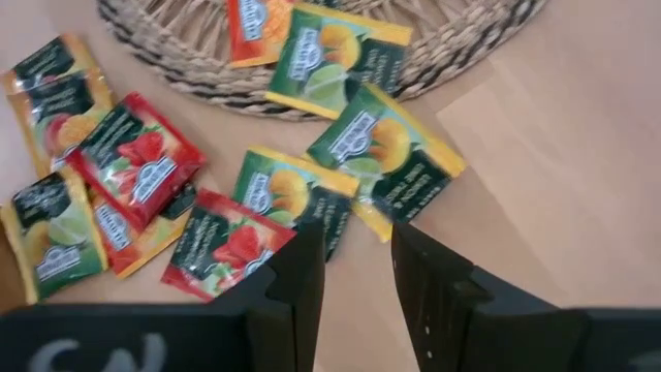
Operator: Which way along the image's horizontal axis does the brand label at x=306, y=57 need to go to meet the red sachet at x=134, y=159? Reply with left or right.
Robot: left
Operator: Which way in the image, up or down, should the robot move the red sachet to put it at the brand label?
Robot: up
